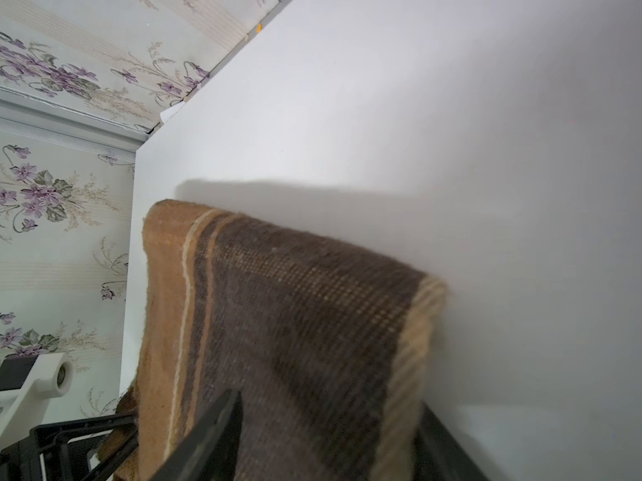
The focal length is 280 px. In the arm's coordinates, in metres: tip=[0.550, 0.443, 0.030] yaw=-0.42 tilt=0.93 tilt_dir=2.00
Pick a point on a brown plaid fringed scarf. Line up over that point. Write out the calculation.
Brown plaid fringed scarf: at (284, 316)
Spot straight below the gripper: (313, 405)
Offset right in the picture ≈ -0.014 m
Offset up in the picture ≈ 0.027 m
Picture right, in the arm's axes = (cos(yaw), sin(yaw)) = (cos(-0.42), sin(-0.42)) = (0.913, -0.408)
Picture up, in the arm's axes = (-sin(yaw), cos(yaw)) = (0.408, 0.913)
Move = offset right × picture right + offset up × picture up = -0.014 × (0.913, -0.408) + 0.027 × (0.408, 0.913) = (-0.002, 0.030) m
New position = tip + move = (0.550, 0.443) + (-0.002, 0.030) = (0.548, 0.473) m
Distance to move = √((-0.002)² + 0.030²) = 0.030 m
Lined up already (within 0.02 m)? 0.030 ≥ 0.02, so no
